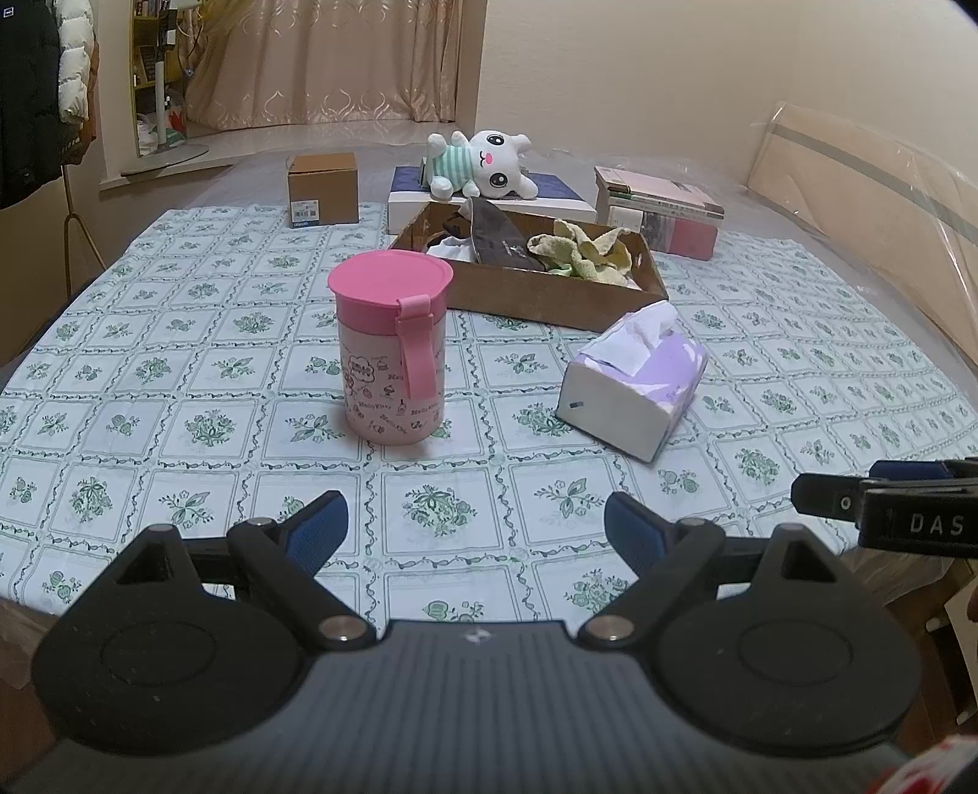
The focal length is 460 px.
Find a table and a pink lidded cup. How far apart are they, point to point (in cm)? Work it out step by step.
Table: pixel (153, 292), depth ≈ 51.9 cm
Pink lidded cup: pixel (390, 348), depth ≈ 31.2 cm
Offset across the image ≈ 41.3 cm
Depth offset = 51.9 − 31.2 = 20.7 cm
Straight-line distance = √(offset across the image² + depth offset²) = √(41.3² + 20.7²) = 46.2 cm
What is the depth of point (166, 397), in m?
0.37
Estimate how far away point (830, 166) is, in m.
1.15
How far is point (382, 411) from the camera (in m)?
0.35
